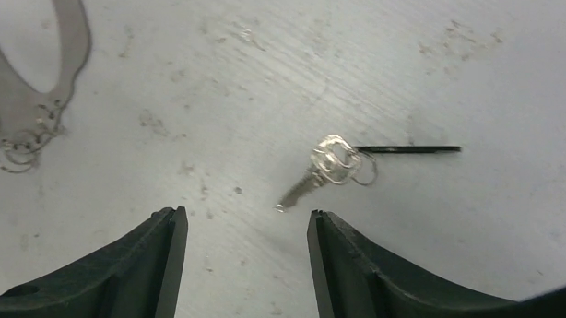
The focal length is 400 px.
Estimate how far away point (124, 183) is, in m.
0.247
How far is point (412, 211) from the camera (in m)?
0.207
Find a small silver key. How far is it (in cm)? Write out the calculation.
Position in the image: (336, 161)
Endpoints: (285, 210), (350, 146)
Span in pixels = sqrt((350 - 285)^2 + (210 - 146)^2) = 91 px
Actual span ≈ 5.0 cm
Depth = focal length * actual span / span in pixels = 400 * 5.0 / 91 = 22.0 cm
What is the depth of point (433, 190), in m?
0.204
